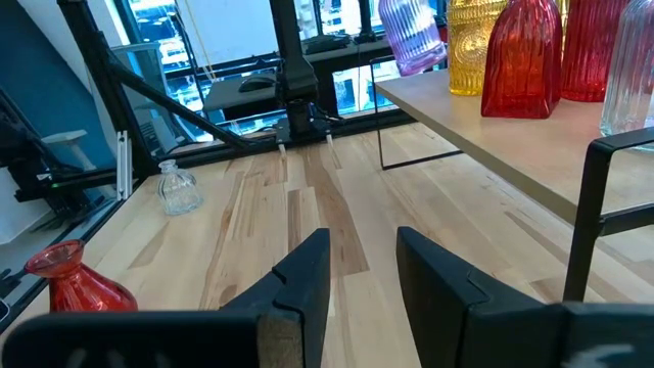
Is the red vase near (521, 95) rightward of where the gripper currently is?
Yes
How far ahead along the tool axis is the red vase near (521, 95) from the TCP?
About 17.2 centimetres
